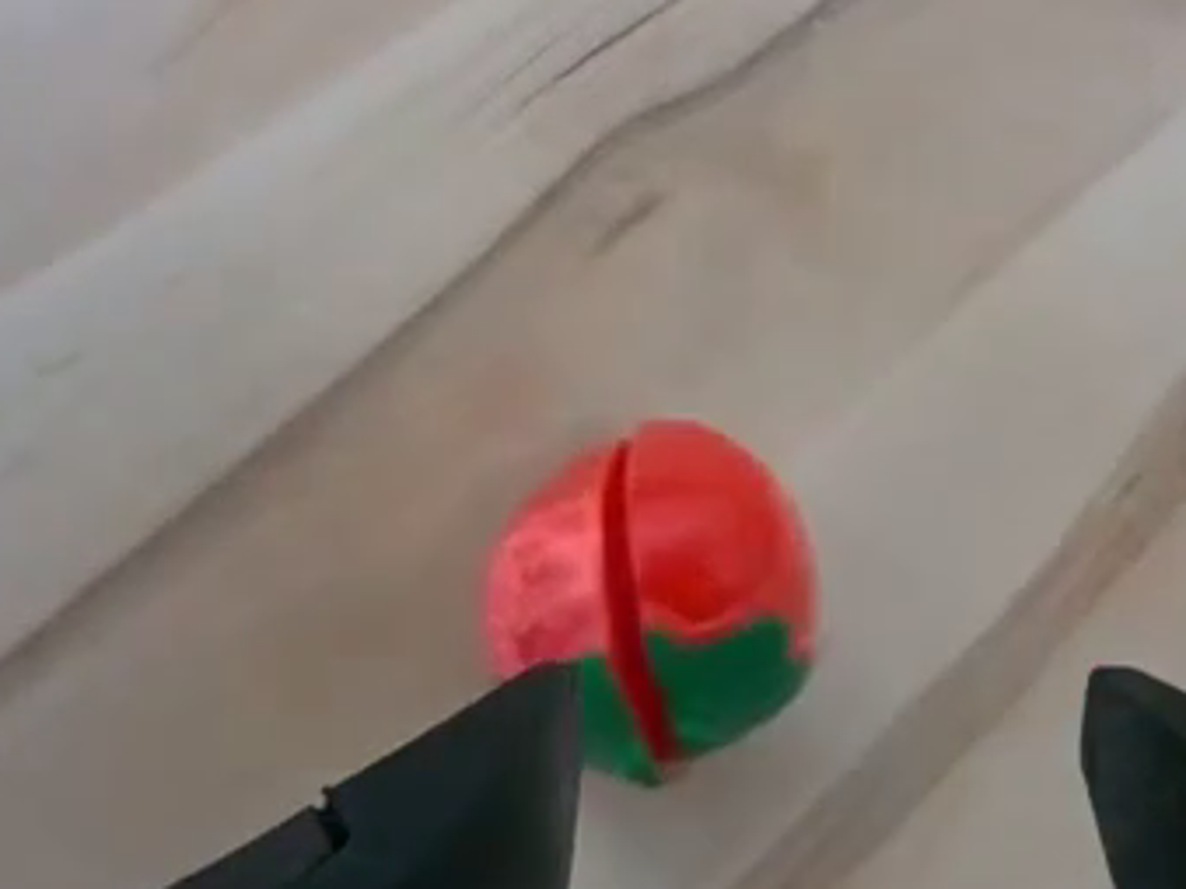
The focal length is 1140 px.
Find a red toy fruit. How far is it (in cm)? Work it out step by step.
Location: (648, 589)
Endpoints: (556, 481), (761, 720)
Span in pixels = sqrt((761 - 556)^2 + (720 - 481)^2) = 315 px
Actual span: about 4.0 cm
Distance = focal length * actual span / span in pixels = 1140 * 4.0 / 315 = 14.5 cm
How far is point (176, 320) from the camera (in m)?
0.159
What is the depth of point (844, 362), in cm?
18.8
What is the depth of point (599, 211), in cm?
17.8
